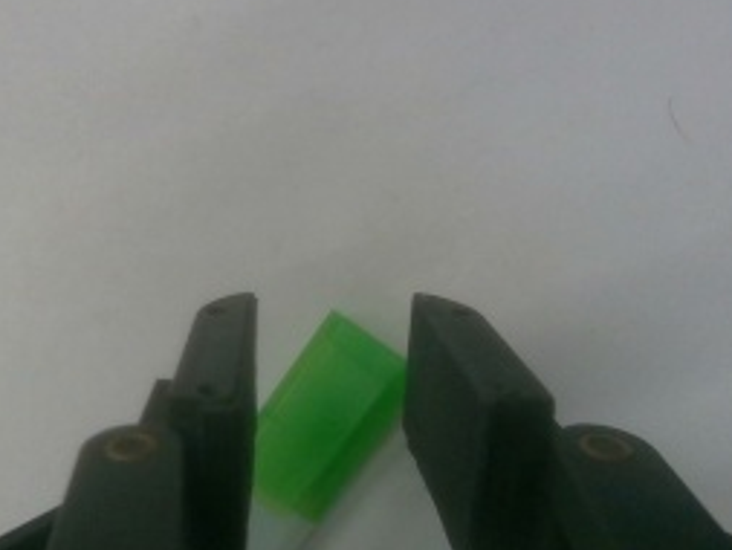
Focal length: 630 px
1. So how far is the point at (296, 247) from the green-capped tube at (328, 415), in m? Just the number.
0.044
2. Less than 0.2 m between the lens and the green-capped tube at (328, 415)? Answer yes or no.
Yes.
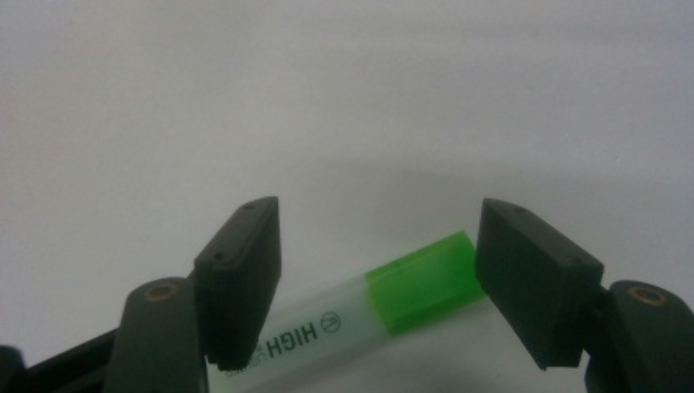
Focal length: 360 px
3. So how far is the green cap at (421, 284) from the point at (192, 107), in m? Just the number.
0.141
4. Less than 0.25 m between the lens and the point at (614, 76)? Answer yes or no.
Yes.
